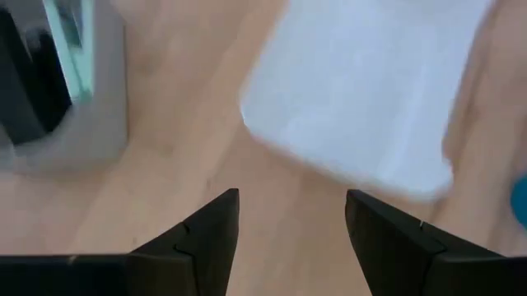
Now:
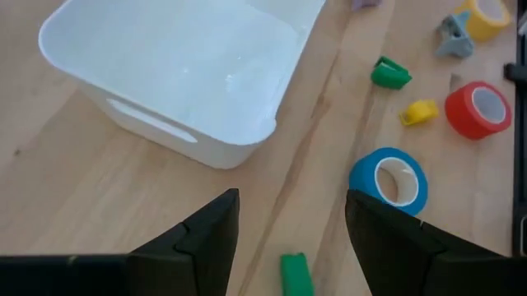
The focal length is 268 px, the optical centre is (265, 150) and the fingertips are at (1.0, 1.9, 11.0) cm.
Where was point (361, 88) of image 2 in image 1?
[520, 88]
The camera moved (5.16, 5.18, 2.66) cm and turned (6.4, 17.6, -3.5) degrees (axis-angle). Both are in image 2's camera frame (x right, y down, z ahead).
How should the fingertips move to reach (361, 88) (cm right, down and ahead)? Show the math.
In image 1: (520, 88)
Lens distortion: small
Without the rotation = (520, 88) rotated by (-6.4, -17.6, 3.5) degrees = (395, 138)
Disparity in y = 138 − 88 = 50 px
Pixels from centre = 138 − 150 = -12 px
Depth = (focal length × move down − pixels from centre × move ahead) / disparity = (268 × 5.18 − (-12) × 2.66) / 50 = (1388.24 − (-31.92)) / 50 = 1420.16 / 50 = 28.4 cm
Right of the camera = (x − centre x) × depth / focal length = (361 − 265) × 28.4 / 268 = 10.2 cm
Down from the camera = (y − centre y) × depth / focal length = (88 − 150) × 28.4 / 268 = -6.6 cm
From the fingertips = (right, down, depth) − fingertips = (10.2, -6.6, 28.4) − (1.0, 1.9, 11.0) = (9.2, -8.5, 17.4) cm
Between the fingers? no
